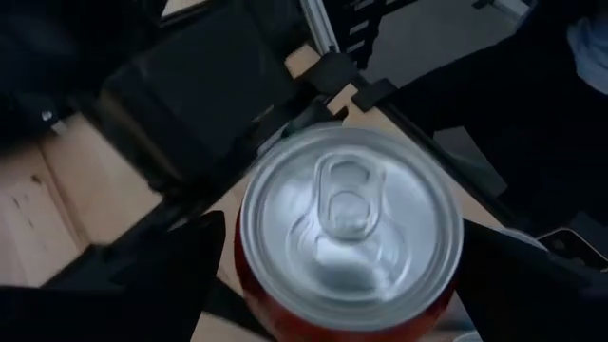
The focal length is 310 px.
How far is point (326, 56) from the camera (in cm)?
16.7
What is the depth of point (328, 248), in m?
0.078
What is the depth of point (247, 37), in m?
0.096
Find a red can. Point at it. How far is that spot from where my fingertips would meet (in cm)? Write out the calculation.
Where the fingertips would meet: pixel (334, 227), depth ≈ 11.0 cm
Red can: pixel (349, 236), depth ≈ 7.8 cm
Ahead = object depth − fingertip depth = 7.8 − 11.0 = -3.2 cm
Right of the fingertips ≈ 0.1 cm
Down from the fingertips ≈ -0.3 cm
Straight-line distance = √(ahead² + right² + down²) = √((-3.2)² + 0.1² + (-0.3)²) = 3.2 cm
